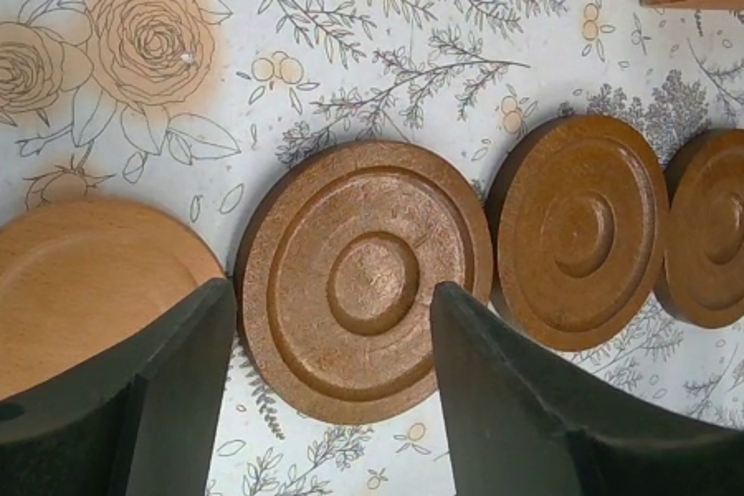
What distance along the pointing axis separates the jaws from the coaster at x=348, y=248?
61 millimetres.
